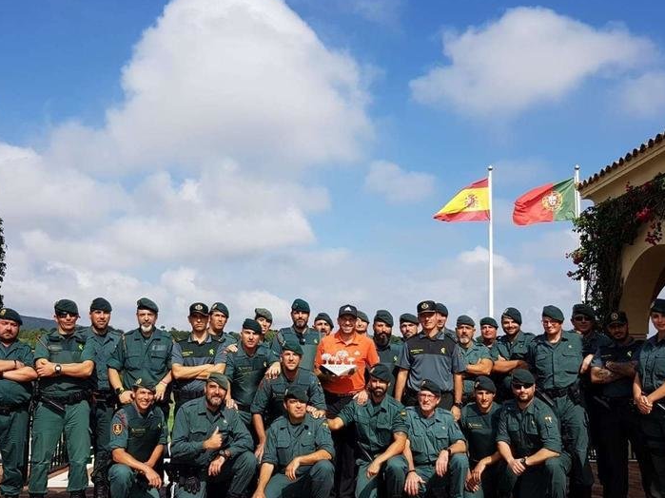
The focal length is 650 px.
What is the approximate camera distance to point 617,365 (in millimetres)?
6131

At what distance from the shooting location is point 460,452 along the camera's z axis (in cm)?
616

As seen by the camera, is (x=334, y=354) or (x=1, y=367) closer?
(x=1, y=367)

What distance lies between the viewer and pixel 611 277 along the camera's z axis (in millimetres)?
12050

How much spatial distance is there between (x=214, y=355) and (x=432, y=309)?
2299 millimetres

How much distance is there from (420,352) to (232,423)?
2.11m

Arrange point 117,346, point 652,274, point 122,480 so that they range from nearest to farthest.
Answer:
point 122,480, point 117,346, point 652,274

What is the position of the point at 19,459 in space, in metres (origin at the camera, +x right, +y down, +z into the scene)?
(-2.82, 1.90, 5.63)

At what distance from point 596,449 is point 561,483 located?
106 cm

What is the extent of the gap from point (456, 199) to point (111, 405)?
1136 cm

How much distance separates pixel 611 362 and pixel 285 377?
3136 mm

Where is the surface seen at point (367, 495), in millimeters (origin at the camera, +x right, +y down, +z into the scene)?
(337, 2364, 6084)

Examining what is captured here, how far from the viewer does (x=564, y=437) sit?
6157mm

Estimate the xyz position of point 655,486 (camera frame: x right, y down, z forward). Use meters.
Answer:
(2.85, 2.10, 5.71)

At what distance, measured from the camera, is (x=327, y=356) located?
661cm

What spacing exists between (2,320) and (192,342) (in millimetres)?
1783

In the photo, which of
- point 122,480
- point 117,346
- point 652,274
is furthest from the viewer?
point 652,274

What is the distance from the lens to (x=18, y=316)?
5.99 metres

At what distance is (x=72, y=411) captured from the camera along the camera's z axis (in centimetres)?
574

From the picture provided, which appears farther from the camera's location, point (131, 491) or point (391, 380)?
point (391, 380)

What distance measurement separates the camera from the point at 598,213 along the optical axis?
1250 cm

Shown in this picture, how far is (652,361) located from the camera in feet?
18.4
